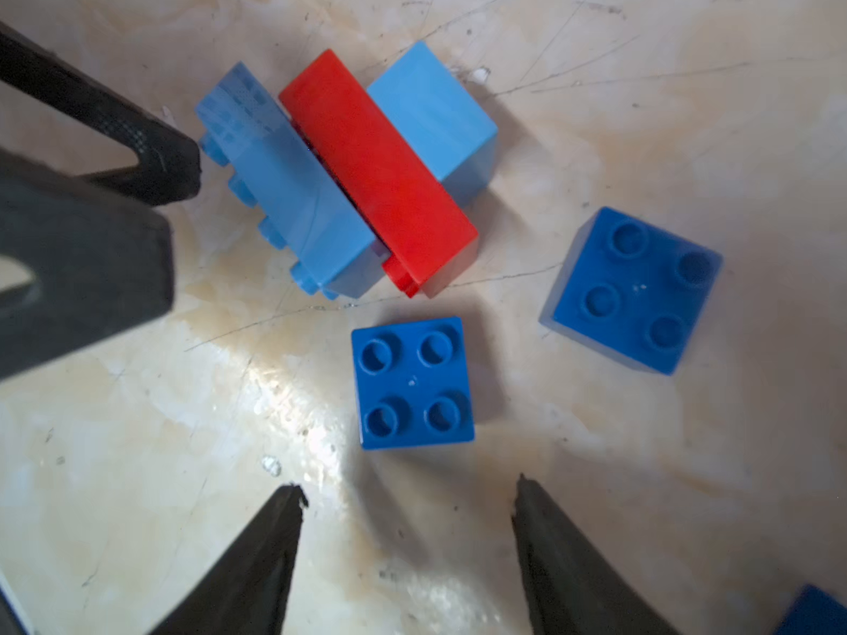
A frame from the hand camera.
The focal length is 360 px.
| the small dark-blue square studded brick near (408, 358) - width (millimeters) | 31 |
| straight-line distance the long light-blue studded plastic brick near (312, 222) to the long red plastic brick near (401, 199) (millimeters) | 24 |
